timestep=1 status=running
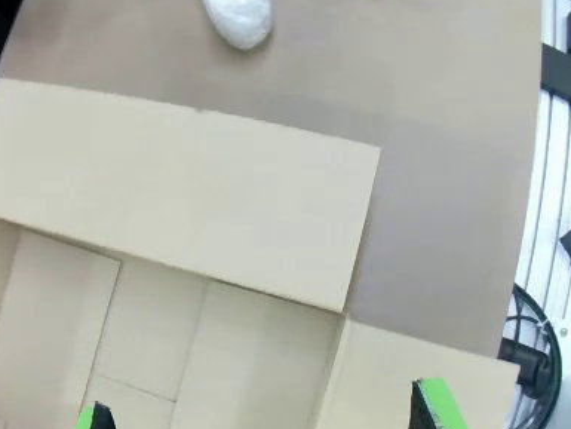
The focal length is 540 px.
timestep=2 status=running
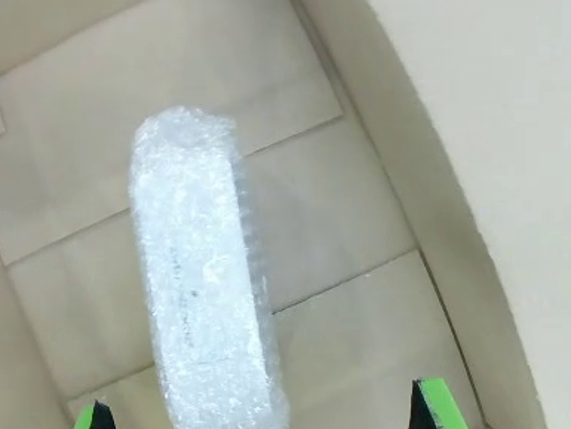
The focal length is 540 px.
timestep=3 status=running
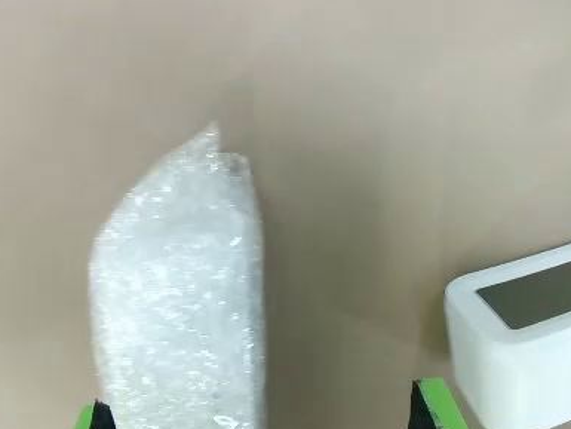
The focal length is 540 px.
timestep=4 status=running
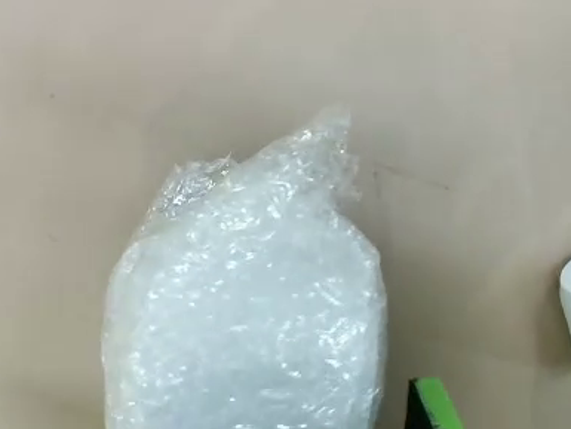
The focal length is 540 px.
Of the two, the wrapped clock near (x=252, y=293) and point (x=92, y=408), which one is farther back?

point (x=92, y=408)

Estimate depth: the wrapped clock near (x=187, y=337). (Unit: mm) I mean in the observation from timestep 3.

163 mm

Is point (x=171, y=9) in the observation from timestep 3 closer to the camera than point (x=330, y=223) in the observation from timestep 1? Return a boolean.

true

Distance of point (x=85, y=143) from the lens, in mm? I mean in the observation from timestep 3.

222 mm

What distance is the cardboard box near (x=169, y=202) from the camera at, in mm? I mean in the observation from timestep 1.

397 mm

